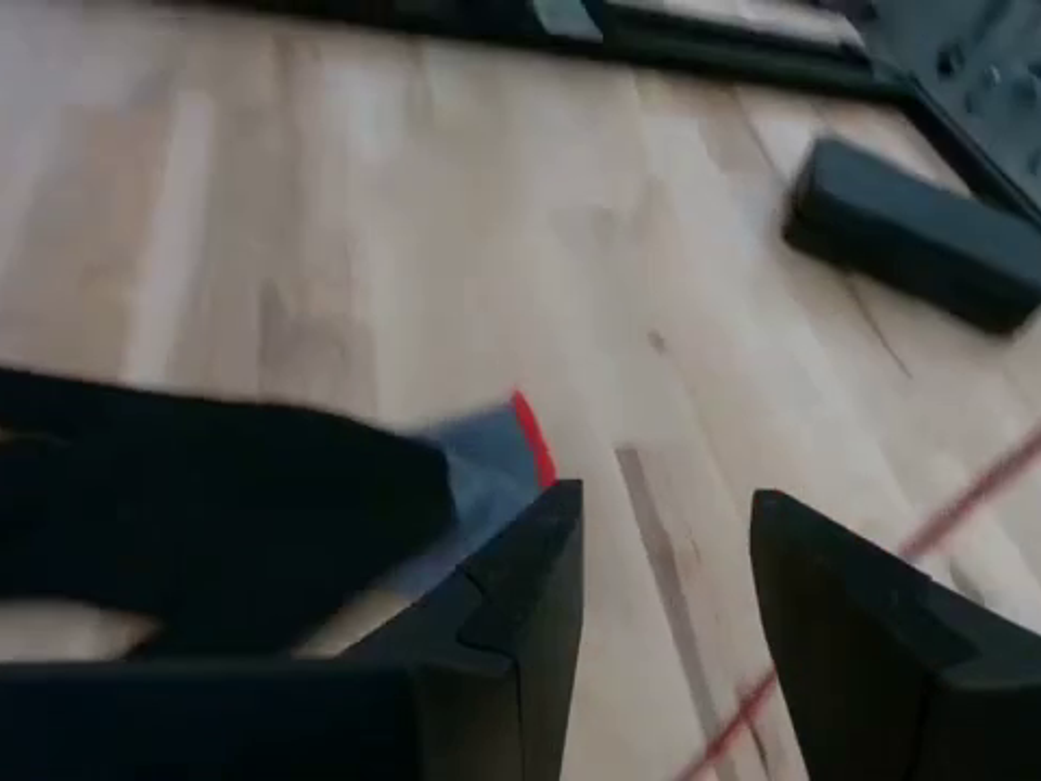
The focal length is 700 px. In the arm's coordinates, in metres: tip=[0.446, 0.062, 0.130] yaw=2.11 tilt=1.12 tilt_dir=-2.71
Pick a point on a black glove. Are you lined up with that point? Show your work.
Black glove: pixel (200, 513)
Going straight down, the gripper lands at: (543, 763)
Gap right in the picture ~ -0.114 m
Gap up in the picture ~ 0.057 m
Picture right, in the arm's axes = (cos(yaw), sin(yaw)) = (cos(2.11), sin(2.11)) = (-0.513, 0.858)
Picture up, in the arm's axes = (-sin(yaw), cos(yaw)) = (-0.858, -0.513)
Move = gap right * picture right + gap up * picture up = -0.114 * (-0.513, 0.858) + 0.057 * (-0.858, -0.513) = (0.010, -0.127) m
Target = tip + move = (0.446, 0.062) + (0.010, -0.127) = (0.456, -0.065) m
Length of the move = sqrt(0.010**2 + (-0.127)**2) = 0.127 m
Lined up (within 0.02 m)? 0.127 >= 0.02, so no
